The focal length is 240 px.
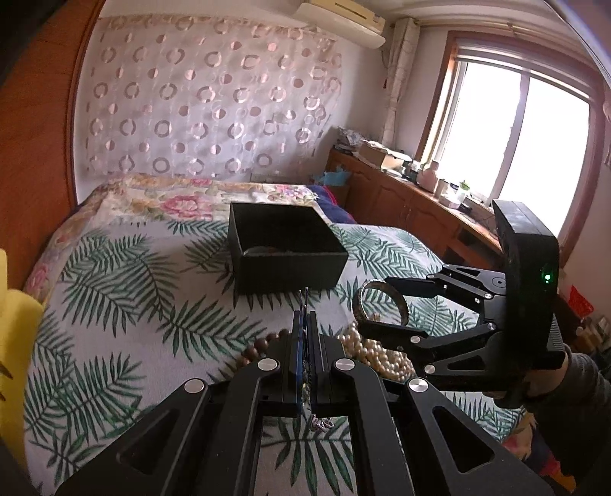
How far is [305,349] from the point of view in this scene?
95mm

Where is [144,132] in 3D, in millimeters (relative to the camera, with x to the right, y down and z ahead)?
(-1305, -1032, 1371)

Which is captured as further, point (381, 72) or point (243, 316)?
point (381, 72)

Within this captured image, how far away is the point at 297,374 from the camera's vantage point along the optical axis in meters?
0.075

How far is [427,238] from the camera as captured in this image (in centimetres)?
137.4

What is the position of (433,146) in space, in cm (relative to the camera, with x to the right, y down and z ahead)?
(114.9, -101.6, 170.8)

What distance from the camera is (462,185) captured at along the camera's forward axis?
1.362 metres

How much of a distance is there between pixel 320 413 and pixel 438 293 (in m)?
0.178

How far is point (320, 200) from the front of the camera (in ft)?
4.631

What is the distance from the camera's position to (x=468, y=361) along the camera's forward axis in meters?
0.113

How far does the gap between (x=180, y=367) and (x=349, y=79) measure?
2509mm

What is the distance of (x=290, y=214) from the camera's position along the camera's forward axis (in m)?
0.349

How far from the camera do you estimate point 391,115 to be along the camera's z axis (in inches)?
71.12

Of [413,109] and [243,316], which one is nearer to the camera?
[243,316]

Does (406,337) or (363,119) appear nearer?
(406,337)

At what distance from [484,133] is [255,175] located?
2072 millimetres

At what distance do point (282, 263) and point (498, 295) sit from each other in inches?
8.46
